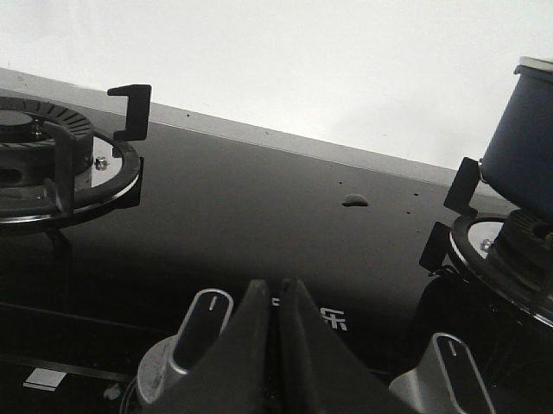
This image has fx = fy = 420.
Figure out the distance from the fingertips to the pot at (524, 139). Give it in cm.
25.4 cm
